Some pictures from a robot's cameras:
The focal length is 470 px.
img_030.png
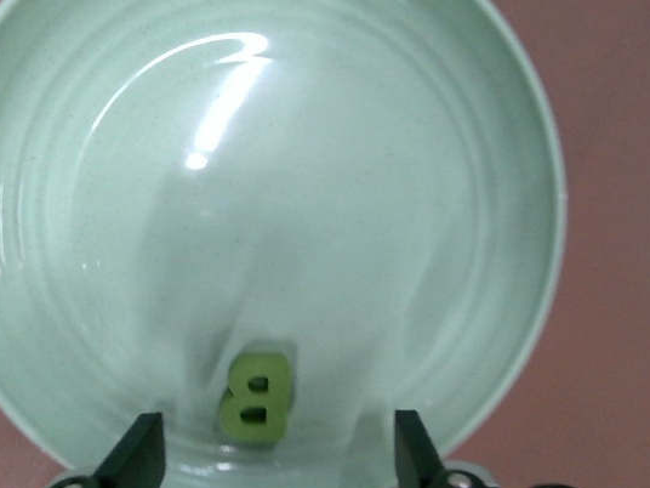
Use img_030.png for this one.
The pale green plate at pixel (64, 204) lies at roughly 15.5 cm from the camera.
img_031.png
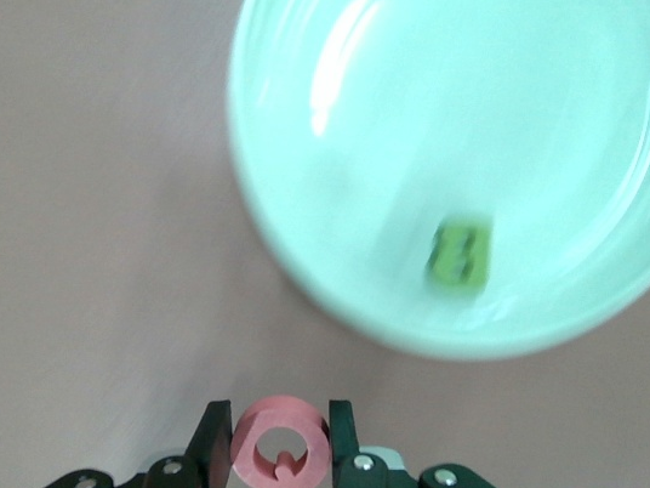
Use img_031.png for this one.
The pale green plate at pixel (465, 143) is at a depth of 20.4 cm.
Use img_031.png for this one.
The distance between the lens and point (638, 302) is 22.7 cm.
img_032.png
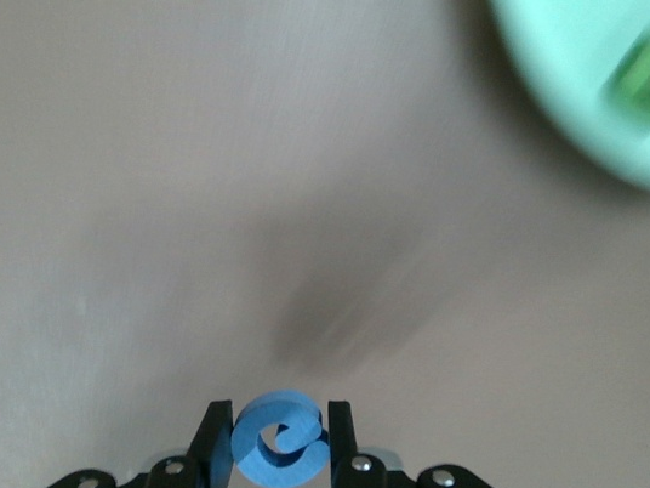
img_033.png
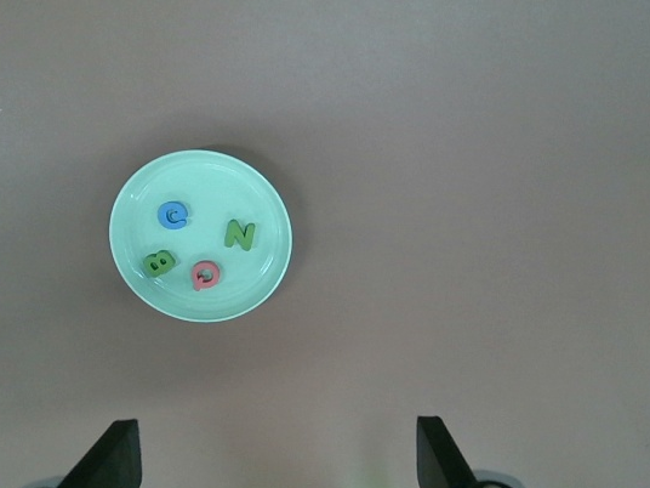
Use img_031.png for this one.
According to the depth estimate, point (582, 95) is 20.4 cm from the camera.
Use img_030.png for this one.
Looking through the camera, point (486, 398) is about 17.1 cm away.
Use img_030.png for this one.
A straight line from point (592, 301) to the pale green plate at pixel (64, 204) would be 20.9 cm long.
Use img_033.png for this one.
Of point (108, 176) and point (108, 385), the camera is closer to point (108, 176).
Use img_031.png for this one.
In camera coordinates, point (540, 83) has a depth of 20.2 cm.
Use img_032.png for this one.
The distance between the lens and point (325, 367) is 19.3 cm.
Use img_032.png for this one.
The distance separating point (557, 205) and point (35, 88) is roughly 20.0 cm.
